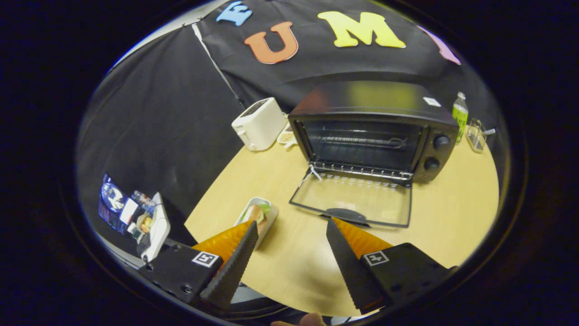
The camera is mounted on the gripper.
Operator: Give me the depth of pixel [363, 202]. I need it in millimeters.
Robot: 288
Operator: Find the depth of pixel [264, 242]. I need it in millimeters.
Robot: 301
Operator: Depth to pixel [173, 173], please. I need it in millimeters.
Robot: 738
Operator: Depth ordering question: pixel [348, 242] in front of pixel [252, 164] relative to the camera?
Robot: Yes
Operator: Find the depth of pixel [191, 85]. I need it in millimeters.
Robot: 601
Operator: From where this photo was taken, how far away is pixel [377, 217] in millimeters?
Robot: 249
